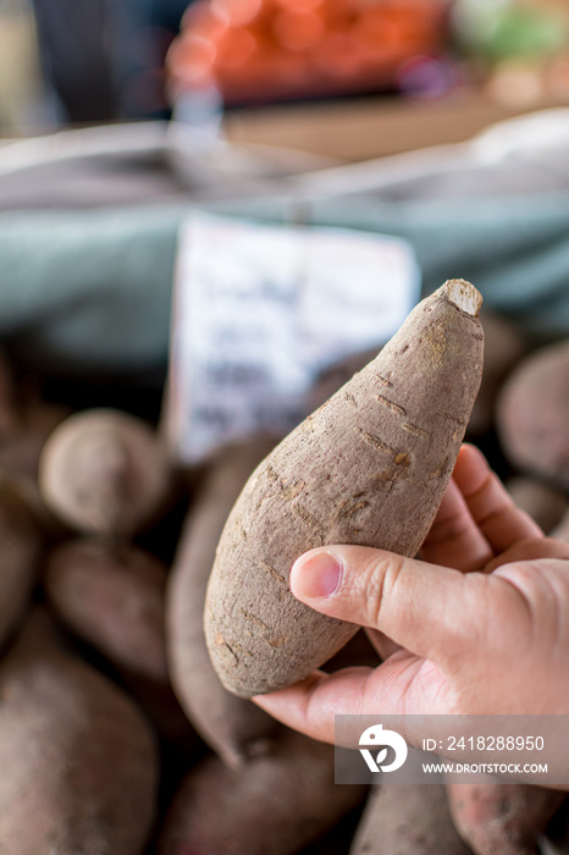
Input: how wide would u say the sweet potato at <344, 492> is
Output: around 5 centimeters
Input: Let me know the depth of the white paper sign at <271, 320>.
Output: around 53 centimeters
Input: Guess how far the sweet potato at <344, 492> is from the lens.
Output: around 31 centimeters
